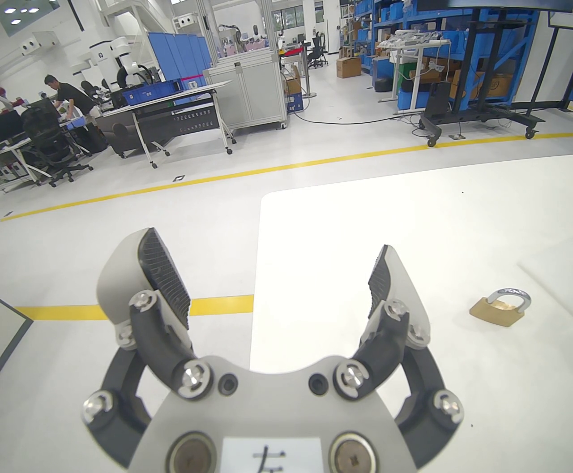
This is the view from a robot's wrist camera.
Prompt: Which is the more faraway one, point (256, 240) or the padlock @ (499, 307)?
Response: point (256, 240)

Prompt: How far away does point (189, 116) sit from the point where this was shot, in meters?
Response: 2.513

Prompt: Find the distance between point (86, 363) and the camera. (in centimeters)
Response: 108.6

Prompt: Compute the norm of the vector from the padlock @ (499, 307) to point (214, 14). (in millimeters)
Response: 3589

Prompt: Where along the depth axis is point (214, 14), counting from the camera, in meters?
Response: 2.352

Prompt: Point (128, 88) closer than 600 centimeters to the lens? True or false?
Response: True

